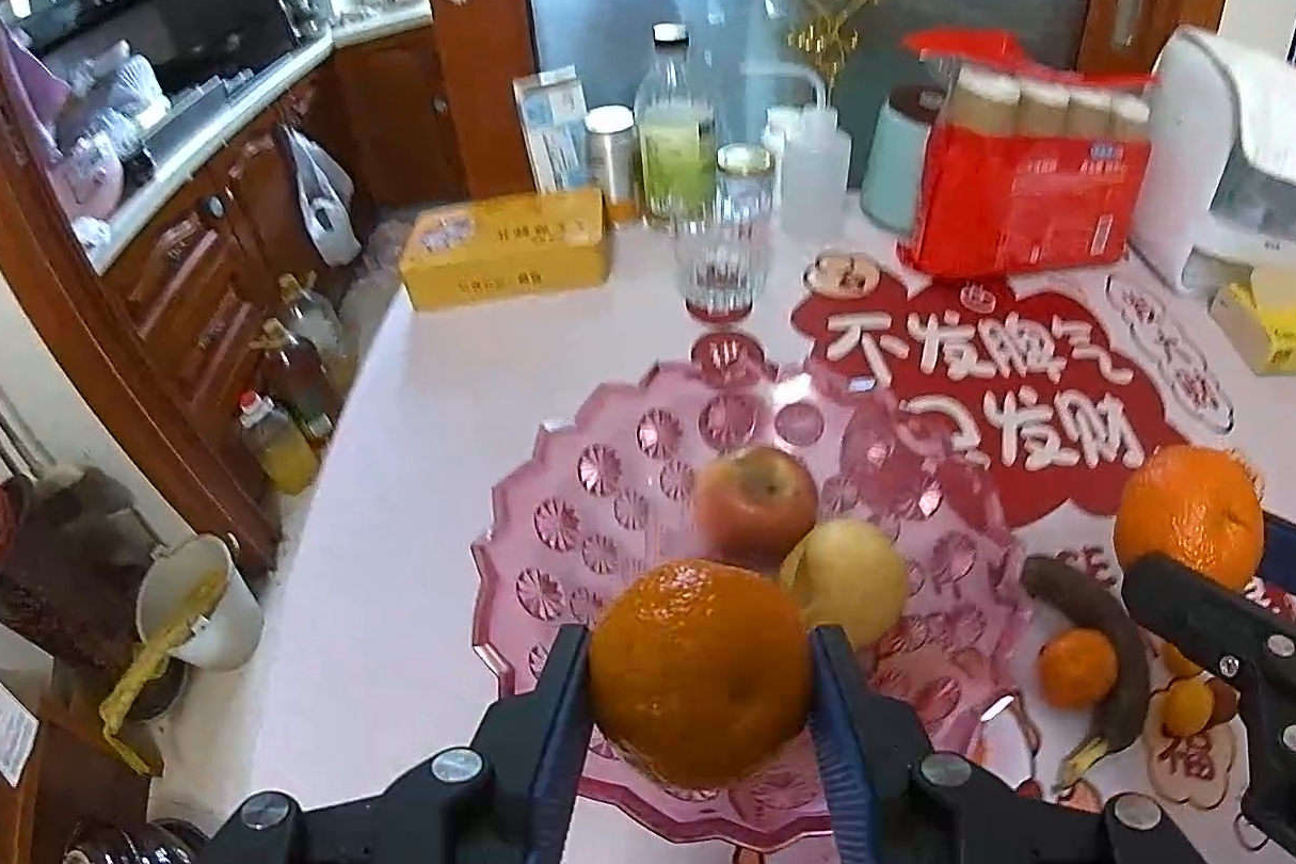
Prompt: Can you tell whether the orange at x=697, y=658 is broader than 50mm? Answer yes or no.
Response: no

Prompt: Who is nearer to the camera, the orange at x=697, y=658 or the yellow box at x=525, y=244?
Response: the orange

